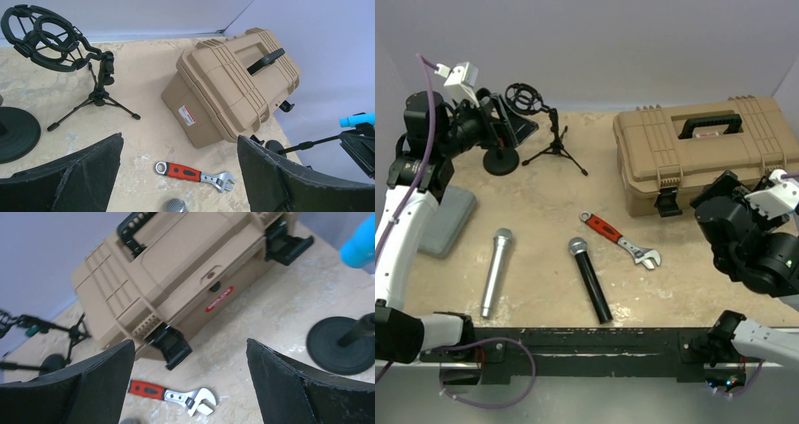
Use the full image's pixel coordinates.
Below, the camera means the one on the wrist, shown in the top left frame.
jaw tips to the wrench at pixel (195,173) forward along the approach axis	13.0 centimetres.
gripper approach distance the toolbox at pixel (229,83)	24.3 centimetres.
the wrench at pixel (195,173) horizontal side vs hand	Right.
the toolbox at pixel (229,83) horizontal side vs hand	Right.
